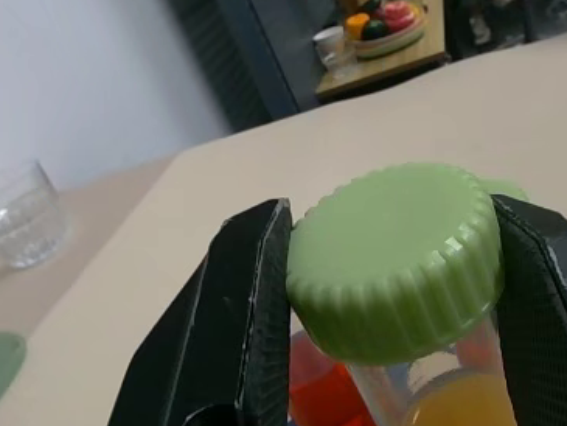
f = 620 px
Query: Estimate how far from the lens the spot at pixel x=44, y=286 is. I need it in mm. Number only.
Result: 555
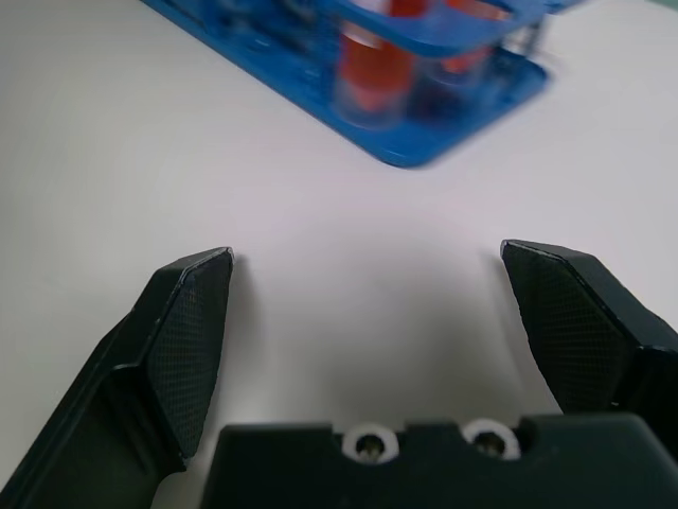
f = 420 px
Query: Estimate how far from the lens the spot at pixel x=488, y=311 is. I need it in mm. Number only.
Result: 105
